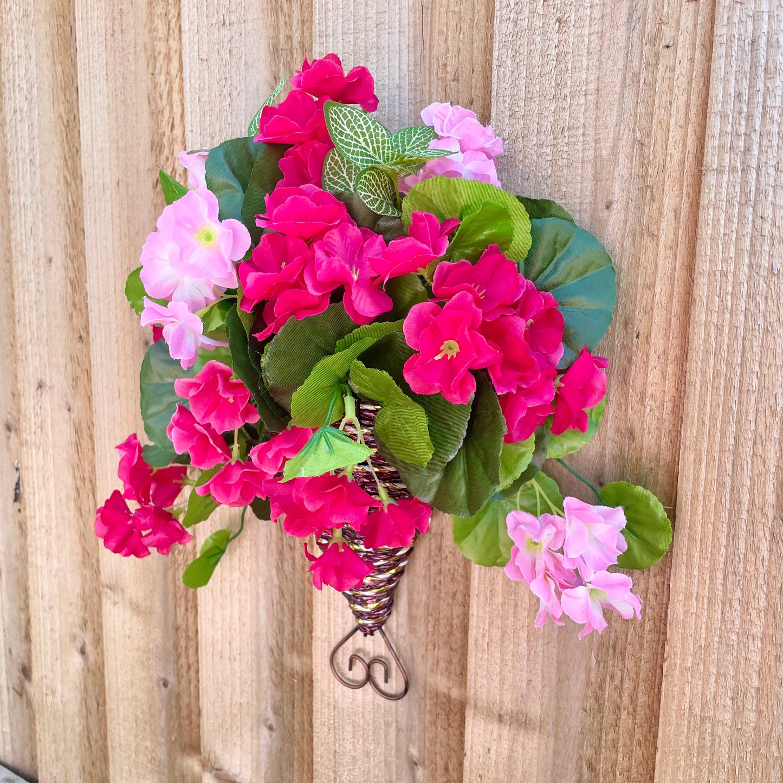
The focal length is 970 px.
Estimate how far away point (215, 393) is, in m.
0.62
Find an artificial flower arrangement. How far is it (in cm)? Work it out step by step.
Position in the image: (376, 360)
Opposite edges: (161, 172), (639, 607)
Span in the image = sqrt((639 - 161)^2 + (607 - 172)^2) = 646 px
True span: about 39.4 cm
Depth = focal length * true span / span in the image = 970 * 39.4 / 646 = 59.2 cm
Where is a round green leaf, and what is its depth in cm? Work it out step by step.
Position in the image: (640, 524)
Opposite edges: (625, 481), (654, 562)
Span in the image = sqrt((654 - 625)^2 + (562 - 481)^2) = 86 px
True span: about 5.6 cm
Depth = focal length * true span / span in the image = 970 * 5.6 / 86 = 63.2 cm
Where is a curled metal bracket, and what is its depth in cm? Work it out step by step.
Position in the image: (369, 667)
Opposite edges: (334, 649), (407, 687)
Span in the image = sqrt((407 - 334)^2 + (687 - 649)^2) = 82 px
True span: about 6.8 cm
Depth = focal length * true span / span in the image = 970 * 6.8 / 82 = 80.4 cm
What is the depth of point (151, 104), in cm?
84.4
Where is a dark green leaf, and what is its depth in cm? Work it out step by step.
Position in the image: (573, 280)
Opposite edges: (552, 218), (594, 348)
Span in the image = sqrt((594 - 552)^2 + (348 - 218)^2) = 137 px
True span: about 8.6 cm
Depth = focal length * true span / span in the image = 970 * 8.6 / 137 = 60.9 cm
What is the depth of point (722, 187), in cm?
59.8
